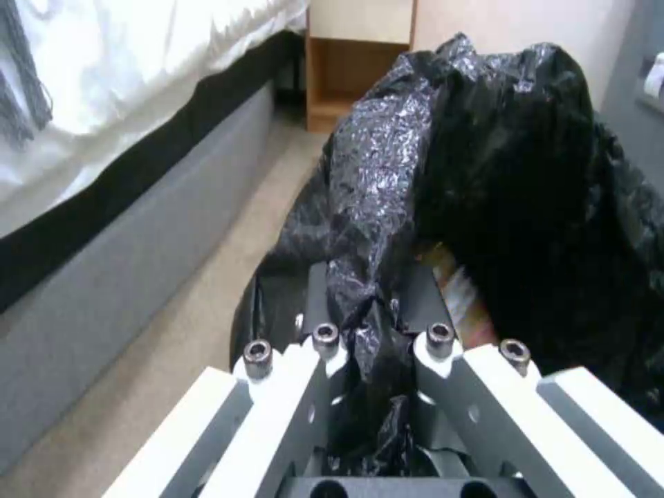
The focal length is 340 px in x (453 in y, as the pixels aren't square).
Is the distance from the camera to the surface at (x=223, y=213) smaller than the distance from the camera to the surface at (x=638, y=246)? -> No
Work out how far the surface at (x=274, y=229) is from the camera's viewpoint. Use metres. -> 0.892 m
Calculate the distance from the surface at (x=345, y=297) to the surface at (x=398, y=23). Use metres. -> 1.254 m
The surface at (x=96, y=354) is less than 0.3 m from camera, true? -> No
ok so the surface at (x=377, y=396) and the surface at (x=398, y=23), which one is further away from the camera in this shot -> The surface at (x=398, y=23)
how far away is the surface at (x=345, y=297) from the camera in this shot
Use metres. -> 0.104 m
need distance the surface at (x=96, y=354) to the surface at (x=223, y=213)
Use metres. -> 0.375 m
